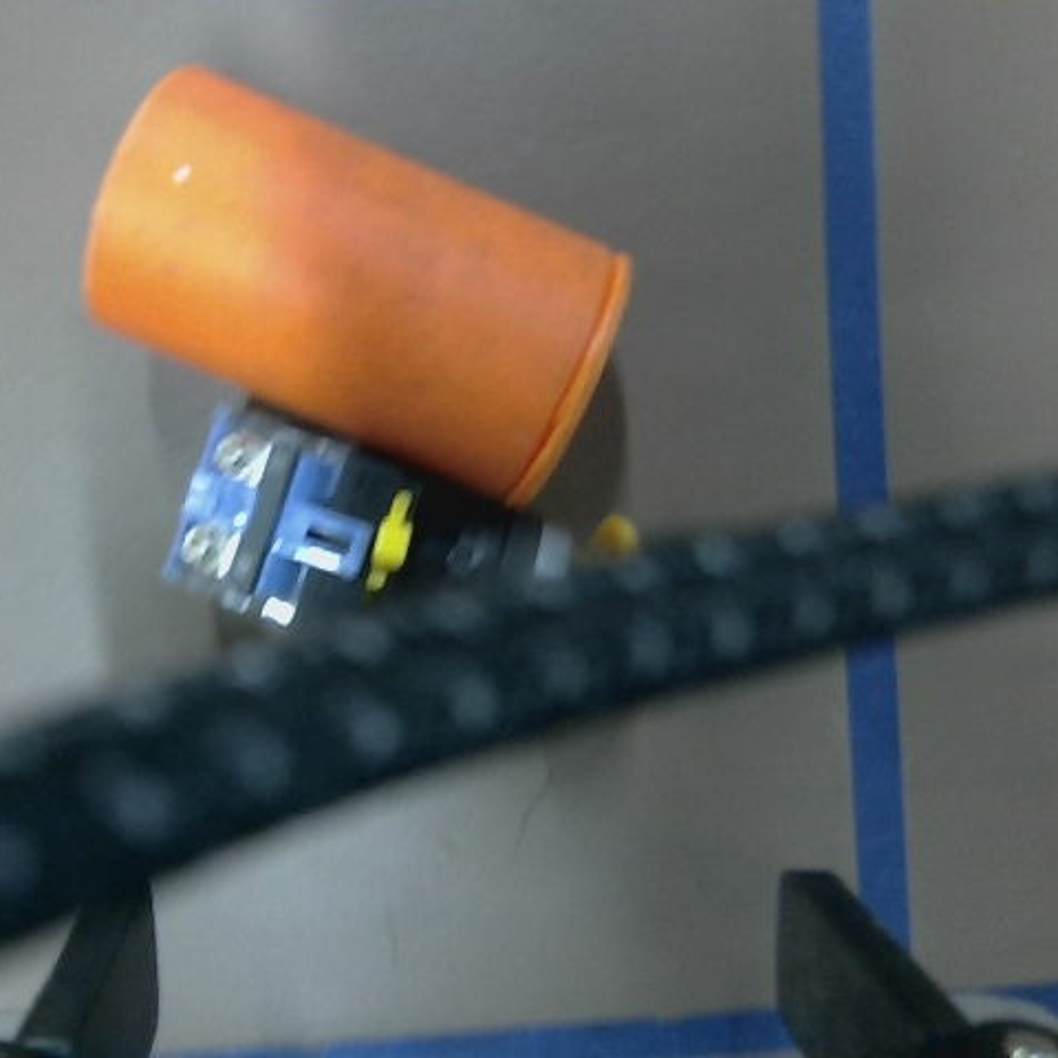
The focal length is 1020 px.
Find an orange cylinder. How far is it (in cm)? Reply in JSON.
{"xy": [389, 303], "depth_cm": 15.4}
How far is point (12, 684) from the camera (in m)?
0.205
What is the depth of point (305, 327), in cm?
15.7
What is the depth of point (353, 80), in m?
0.196
